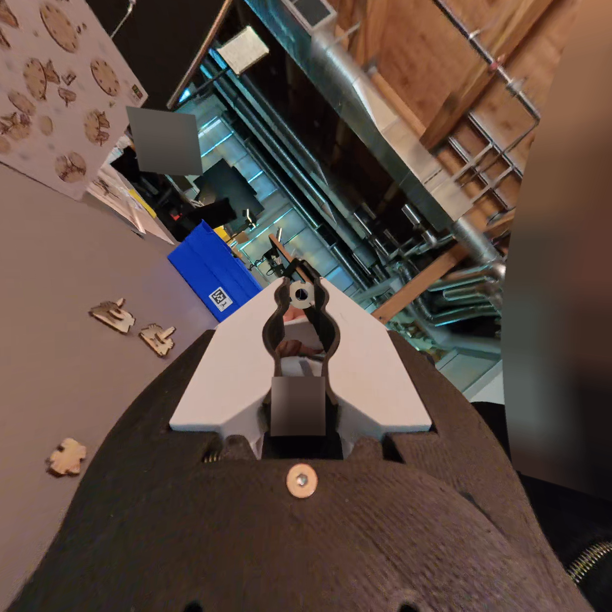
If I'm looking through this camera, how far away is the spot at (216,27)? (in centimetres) 41.1 centimetres, roughly.
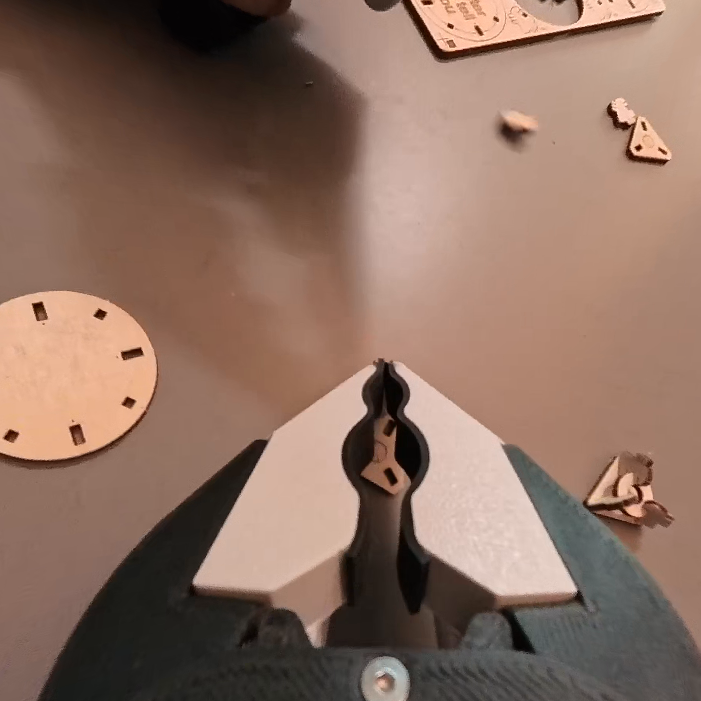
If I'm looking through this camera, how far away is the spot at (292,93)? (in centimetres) 19.1 centimetres, roughly.
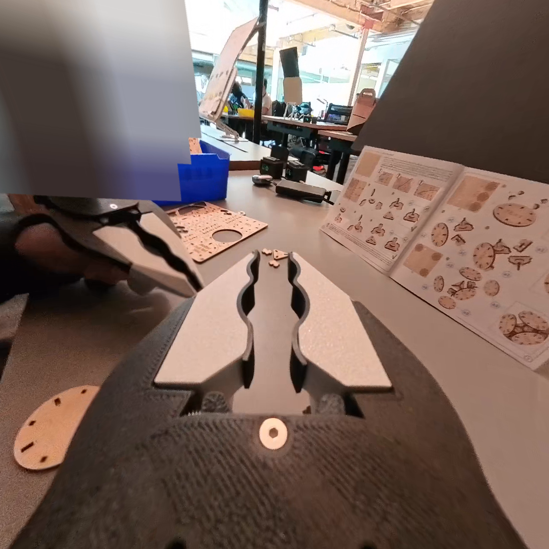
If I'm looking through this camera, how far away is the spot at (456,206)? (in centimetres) 29.9 centimetres, roughly.
